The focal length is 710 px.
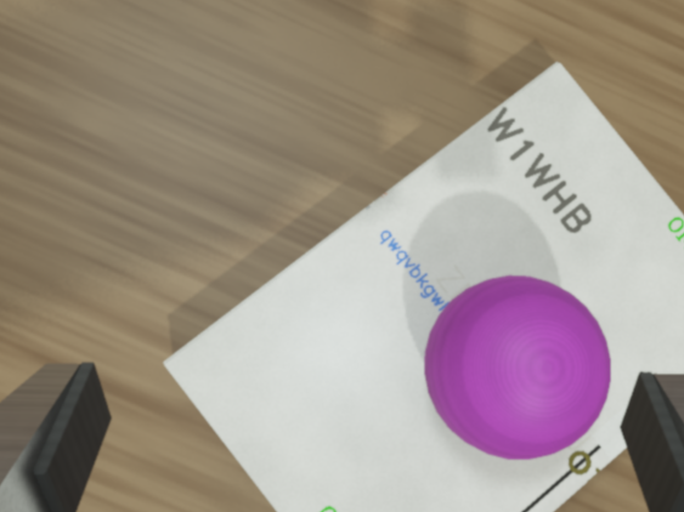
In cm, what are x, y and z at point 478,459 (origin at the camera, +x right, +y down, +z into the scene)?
(4.7, 7.0, 24.2)

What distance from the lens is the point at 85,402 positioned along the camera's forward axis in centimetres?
12.6

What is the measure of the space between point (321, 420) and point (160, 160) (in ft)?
0.378

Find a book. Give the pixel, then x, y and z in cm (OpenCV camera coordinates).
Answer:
[373, 306], at (1.1, 1.8, 24.7)

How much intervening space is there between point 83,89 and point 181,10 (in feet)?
0.160

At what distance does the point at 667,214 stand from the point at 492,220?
0.066 metres

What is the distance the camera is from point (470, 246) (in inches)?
9.91

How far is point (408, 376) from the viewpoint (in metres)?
0.244

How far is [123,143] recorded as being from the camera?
27.0cm

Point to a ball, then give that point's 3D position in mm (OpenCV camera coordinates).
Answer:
(518, 367), at (48, 30, 191)

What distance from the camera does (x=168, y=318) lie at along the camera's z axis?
26.3cm

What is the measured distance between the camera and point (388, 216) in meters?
0.251

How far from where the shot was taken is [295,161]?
274 millimetres

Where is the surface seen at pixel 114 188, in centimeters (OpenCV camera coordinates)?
(-8.5, -2.5, 26.8)

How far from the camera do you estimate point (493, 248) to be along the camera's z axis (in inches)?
9.93

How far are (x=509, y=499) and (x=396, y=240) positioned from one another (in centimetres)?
9.8
